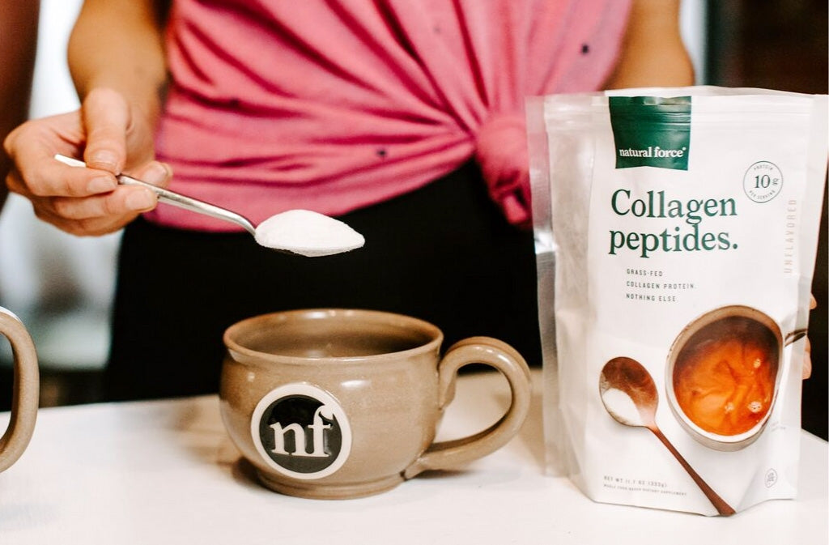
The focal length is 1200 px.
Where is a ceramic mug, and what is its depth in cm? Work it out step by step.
Pixel: (354, 399)
Endpoints: (219, 397), (528, 399)
Size in the image = √((528 - 219)² + (399 - 397)²) = 309 px
True size ≈ 14.3 cm
Depth = focal length × true size / size in the image = 1200 × 14.3 / 309 = 55.5 cm
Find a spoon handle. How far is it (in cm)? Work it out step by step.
Pixel: (176, 197)
Endpoints: (55, 156), (255, 229)
Size in the image = √((255 - 55)² + (229 - 156)²) = 213 px
True size ≈ 10.4 cm
Depth = focal length × true size / size in the image = 1200 × 10.4 / 213 = 58.6 cm
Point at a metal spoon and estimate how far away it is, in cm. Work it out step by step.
Pixel: (266, 230)
Endpoints: (55, 158), (358, 247)
Size in the image = √((358 - 55)² + (247 - 158)²) = 316 px
True size ≈ 15.4 cm
Depth = focal length × true size / size in the image = 1200 × 15.4 / 316 = 58.5 cm
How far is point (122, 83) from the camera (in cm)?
69.7
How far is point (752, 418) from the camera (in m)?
0.55
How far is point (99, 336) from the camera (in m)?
0.72
